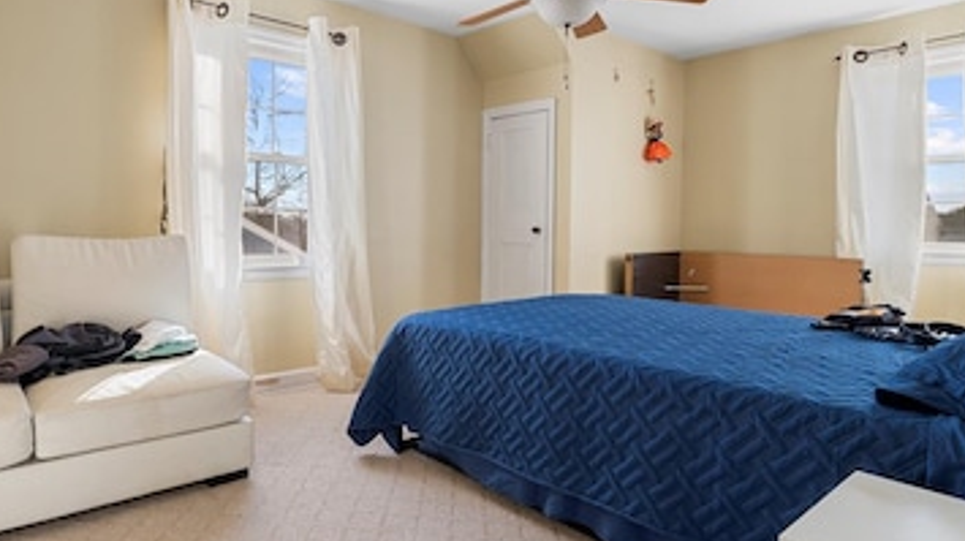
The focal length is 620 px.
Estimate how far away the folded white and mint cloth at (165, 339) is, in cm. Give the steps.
Endpoints: (125, 353), (200, 344)
True size: about 32.4 cm
Size in pixels = sqrt((200 - 125)^2 + (353 - 344)^2) = 76 px
Depth = focal length * true size / size in pixels = 620 * 32.4 / 76 = 264.3 cm
